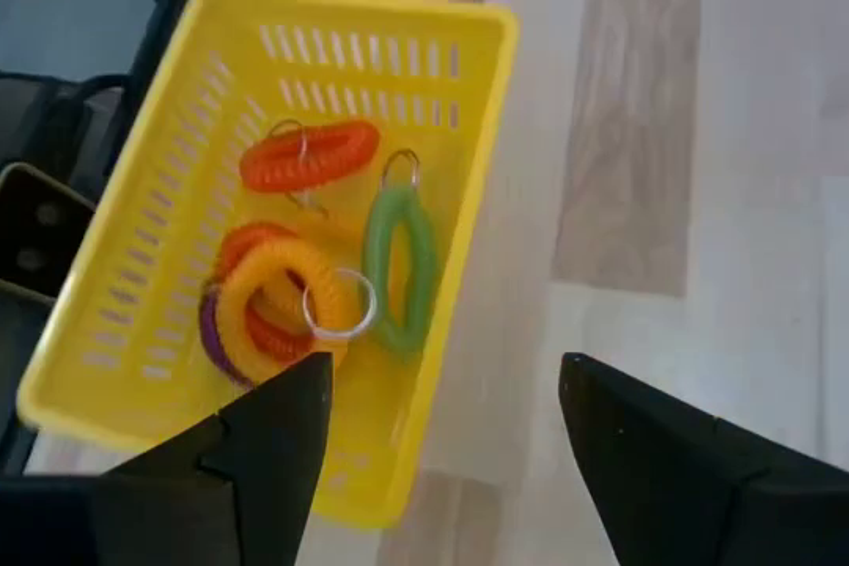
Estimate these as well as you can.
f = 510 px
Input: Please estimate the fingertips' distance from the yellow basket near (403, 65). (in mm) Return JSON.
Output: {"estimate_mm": 119}
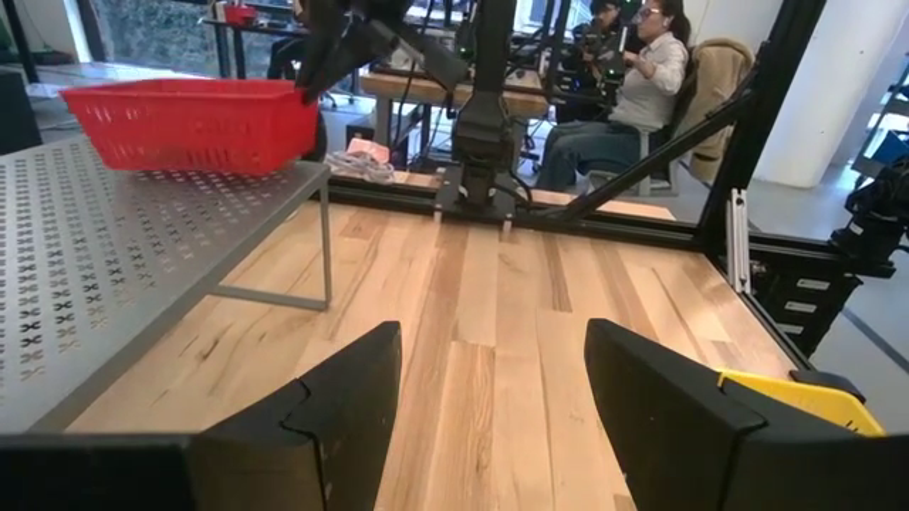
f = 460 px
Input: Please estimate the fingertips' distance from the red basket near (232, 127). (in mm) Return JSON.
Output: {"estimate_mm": 286}
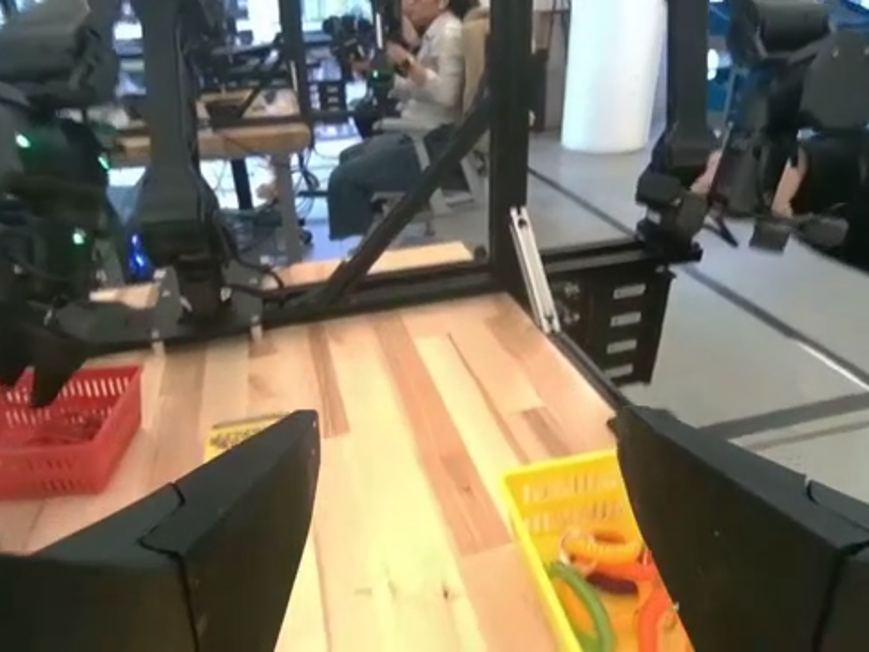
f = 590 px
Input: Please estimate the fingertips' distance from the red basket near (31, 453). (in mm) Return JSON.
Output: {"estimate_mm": 445}
